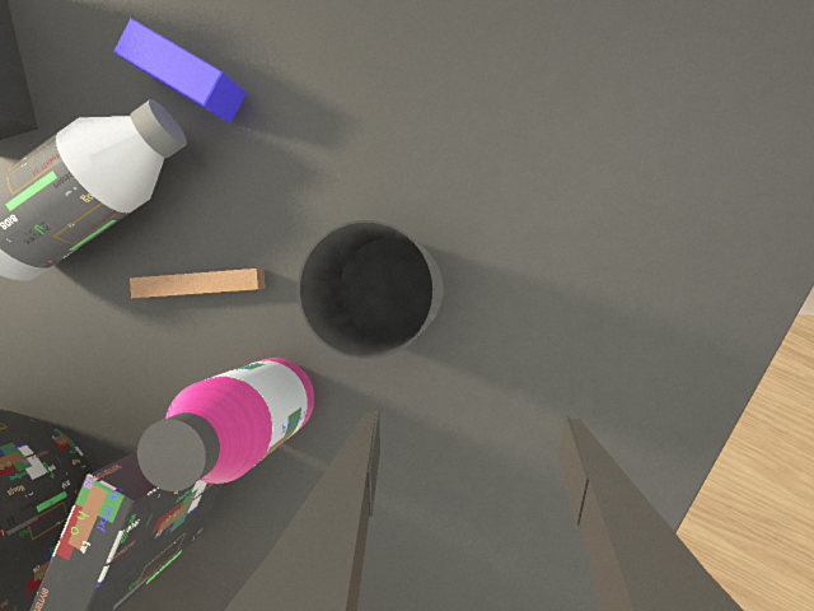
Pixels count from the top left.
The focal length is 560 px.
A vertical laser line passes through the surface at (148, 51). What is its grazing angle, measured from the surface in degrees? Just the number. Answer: 90
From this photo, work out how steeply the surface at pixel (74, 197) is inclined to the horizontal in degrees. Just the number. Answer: 37
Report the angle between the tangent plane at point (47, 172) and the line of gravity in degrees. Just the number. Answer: 89
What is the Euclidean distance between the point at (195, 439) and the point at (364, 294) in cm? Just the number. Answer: 13.8
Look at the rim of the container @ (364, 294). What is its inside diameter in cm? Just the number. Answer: 6.3
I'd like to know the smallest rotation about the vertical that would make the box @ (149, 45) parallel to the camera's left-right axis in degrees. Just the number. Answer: 31
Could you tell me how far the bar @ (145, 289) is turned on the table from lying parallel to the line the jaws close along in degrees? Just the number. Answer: 5
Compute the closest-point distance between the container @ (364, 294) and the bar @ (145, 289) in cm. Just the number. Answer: 4.8
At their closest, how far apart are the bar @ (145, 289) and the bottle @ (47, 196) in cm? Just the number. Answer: 3.2
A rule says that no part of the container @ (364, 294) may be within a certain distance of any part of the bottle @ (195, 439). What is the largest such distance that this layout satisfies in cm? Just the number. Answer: 4.3
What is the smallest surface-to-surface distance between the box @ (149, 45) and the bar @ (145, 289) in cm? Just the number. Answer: 9.2
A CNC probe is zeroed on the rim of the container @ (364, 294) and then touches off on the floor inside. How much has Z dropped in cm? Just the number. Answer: 7.5
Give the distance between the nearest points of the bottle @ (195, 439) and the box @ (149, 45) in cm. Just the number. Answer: 14.9
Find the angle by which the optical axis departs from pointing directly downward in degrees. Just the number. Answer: 7
